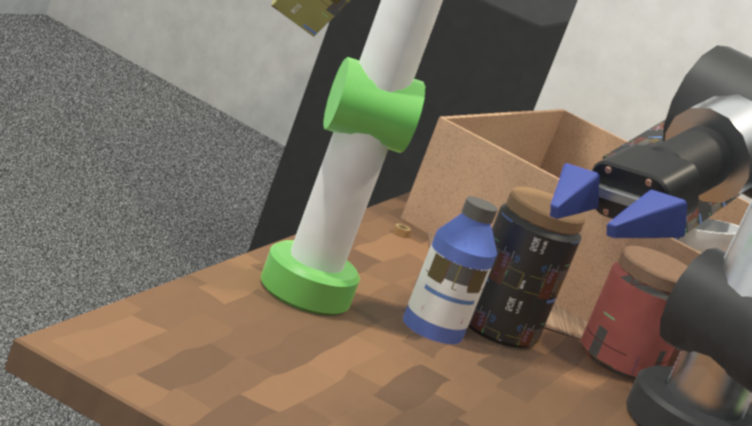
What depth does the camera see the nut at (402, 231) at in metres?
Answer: 1.76 meters
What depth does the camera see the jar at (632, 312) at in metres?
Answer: 1.58 meters
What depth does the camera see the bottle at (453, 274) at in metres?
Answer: 1.50 meters
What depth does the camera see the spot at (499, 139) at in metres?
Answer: 1.92 meters
